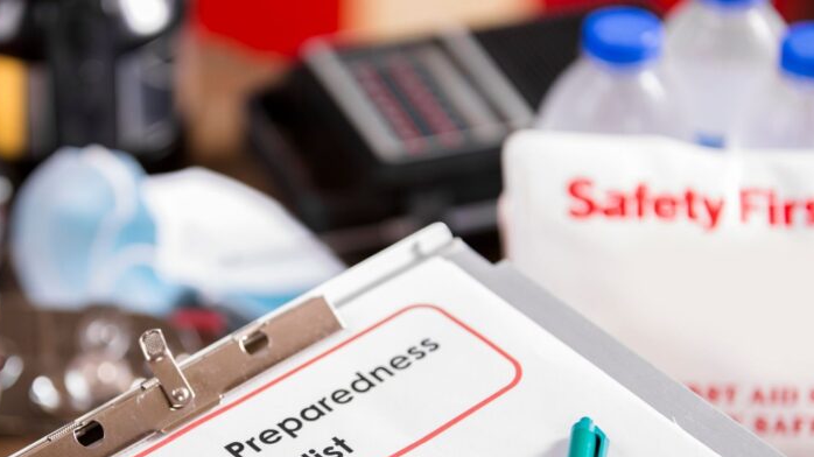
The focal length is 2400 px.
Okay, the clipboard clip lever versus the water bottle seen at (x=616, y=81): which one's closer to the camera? The clipboard clip lever
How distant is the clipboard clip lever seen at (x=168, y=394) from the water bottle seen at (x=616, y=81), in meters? ~0.271m
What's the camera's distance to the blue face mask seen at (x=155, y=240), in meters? ~1.024m
